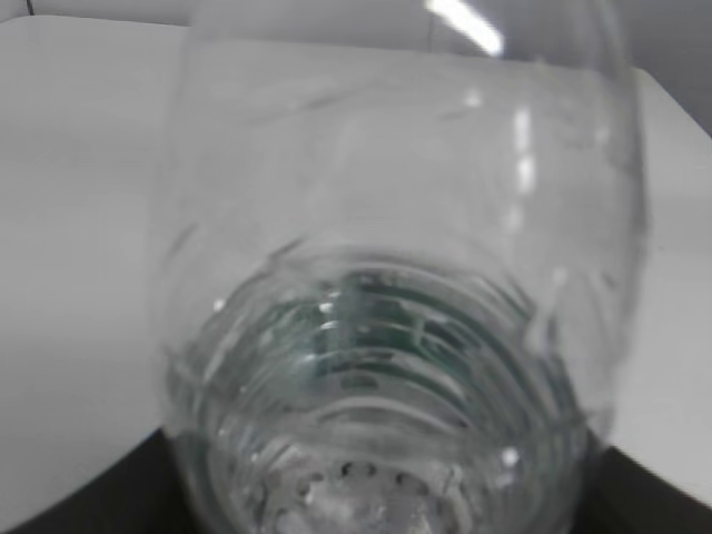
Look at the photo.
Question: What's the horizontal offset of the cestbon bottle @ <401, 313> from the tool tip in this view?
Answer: Right: 1.3cm

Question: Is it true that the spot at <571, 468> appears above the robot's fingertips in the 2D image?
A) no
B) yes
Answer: A

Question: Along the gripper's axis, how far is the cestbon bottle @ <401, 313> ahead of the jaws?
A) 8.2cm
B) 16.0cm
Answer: A

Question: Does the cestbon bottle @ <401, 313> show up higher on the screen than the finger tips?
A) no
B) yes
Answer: B

